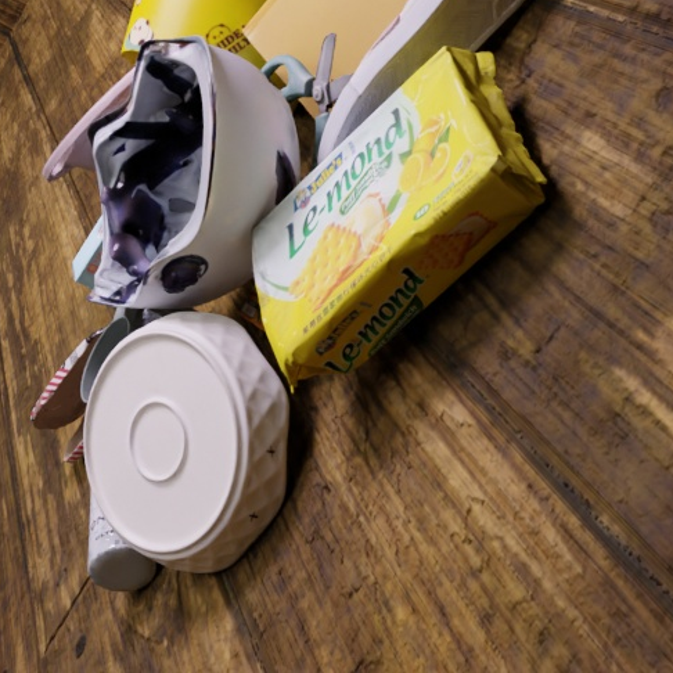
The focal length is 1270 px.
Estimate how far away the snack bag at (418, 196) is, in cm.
90.6
